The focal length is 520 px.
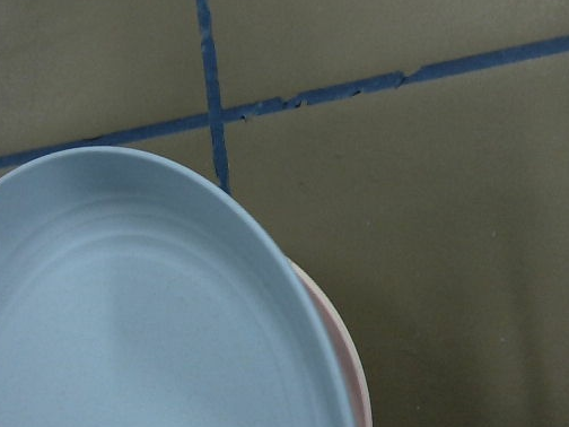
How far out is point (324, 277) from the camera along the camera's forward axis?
1.066 ft

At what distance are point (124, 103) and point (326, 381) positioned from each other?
277 millimetres

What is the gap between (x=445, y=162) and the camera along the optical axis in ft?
1.019

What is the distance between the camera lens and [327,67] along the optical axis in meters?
0.337

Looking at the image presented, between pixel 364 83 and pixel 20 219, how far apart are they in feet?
0.695

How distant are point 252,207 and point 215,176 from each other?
0.113ft

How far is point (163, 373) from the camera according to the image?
0.662ft

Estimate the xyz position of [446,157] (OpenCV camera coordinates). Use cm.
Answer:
(9.8, -3.4, 31.0)

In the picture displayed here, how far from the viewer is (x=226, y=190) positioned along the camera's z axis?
13.78 inches

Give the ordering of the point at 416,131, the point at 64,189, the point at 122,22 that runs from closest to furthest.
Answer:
the point at 64,189 → the point at 416,131 → the point at 122,22

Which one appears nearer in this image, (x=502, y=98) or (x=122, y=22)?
(x=502, y=98)

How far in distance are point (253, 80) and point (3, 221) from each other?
7.43 inches

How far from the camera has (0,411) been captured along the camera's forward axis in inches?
8.83

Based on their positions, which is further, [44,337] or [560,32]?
[560,32]

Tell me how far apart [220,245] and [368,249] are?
5.65 inches

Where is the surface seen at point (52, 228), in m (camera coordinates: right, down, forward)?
(-0.094, 0.006, 0.218)

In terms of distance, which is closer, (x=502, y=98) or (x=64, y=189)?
(x=64, y=189)

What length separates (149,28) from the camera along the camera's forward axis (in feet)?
1.247

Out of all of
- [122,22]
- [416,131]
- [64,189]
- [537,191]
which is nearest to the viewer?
[64,189]

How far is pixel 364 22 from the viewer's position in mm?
333

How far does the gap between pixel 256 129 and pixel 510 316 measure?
19.5cm

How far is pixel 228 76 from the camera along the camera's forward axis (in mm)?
358

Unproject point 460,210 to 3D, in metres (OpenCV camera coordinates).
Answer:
(0.104, -0.002, 0.305)
